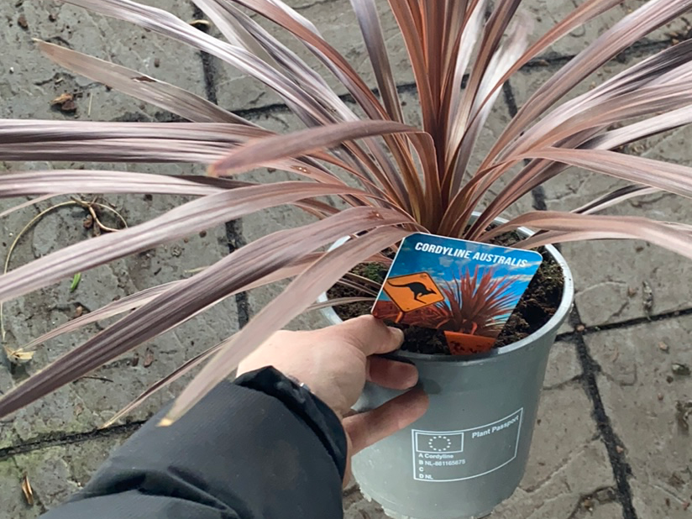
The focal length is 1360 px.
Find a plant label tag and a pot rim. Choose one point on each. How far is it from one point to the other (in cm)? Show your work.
Plant label tag: pixel (455, 288), depth: about 85.4 cm
Pot rim: pixel (503, 348), depth: about 89.3 cm
Difference across the image: about 5.6 cm
Depth difference = 89.3 - 85.4 = 3.9 cm
Distance = sqrt(difference across the image^2 + depth difference^2) = sqrt(5.6^2 + 3.9^2) = 6.8 cm
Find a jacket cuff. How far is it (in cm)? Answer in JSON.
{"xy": [301, 409], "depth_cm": 85.9}
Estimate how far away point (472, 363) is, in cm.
88.8
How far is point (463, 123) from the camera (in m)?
0.923
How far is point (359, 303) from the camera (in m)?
0.966
